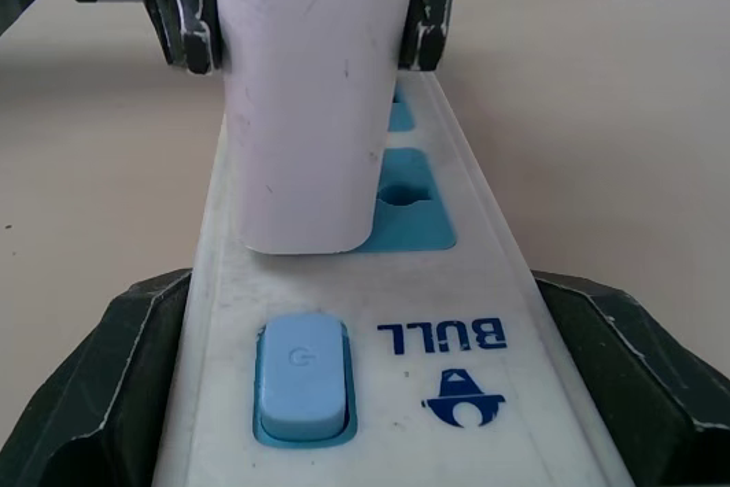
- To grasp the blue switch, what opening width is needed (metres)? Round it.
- 0.01 m
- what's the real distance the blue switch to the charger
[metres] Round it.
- 0.04 m
